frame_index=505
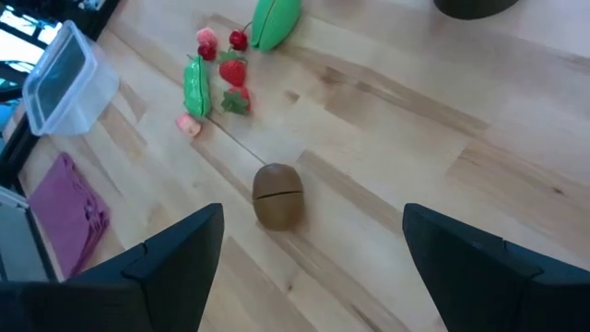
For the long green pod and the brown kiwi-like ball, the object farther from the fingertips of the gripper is the long green pod.
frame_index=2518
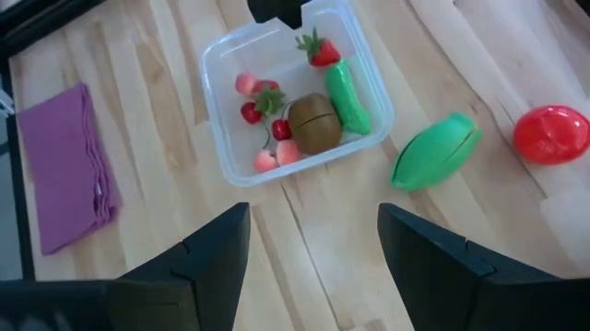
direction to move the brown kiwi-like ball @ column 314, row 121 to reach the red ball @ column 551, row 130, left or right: right
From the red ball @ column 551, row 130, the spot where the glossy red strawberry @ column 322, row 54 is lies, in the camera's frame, 190 mm left, 95 mm up and 80 mm forward.
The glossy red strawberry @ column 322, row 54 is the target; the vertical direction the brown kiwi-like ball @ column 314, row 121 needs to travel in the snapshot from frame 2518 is up.
